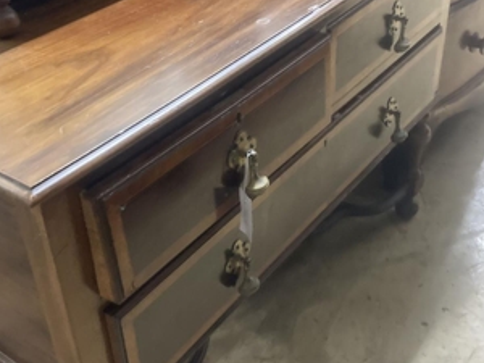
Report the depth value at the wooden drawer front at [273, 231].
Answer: That's 132.7 centimetres.
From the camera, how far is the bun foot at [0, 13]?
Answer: I'd say 117.6 centimetres.
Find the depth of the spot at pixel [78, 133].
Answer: I'd estimate 100.1 centimetres.
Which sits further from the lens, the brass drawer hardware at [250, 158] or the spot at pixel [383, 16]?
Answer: The spot at pixel [383, 16] sits farther back.
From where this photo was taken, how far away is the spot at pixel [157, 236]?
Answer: Close to 108.5 centimetres.
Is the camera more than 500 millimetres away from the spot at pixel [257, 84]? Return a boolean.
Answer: true
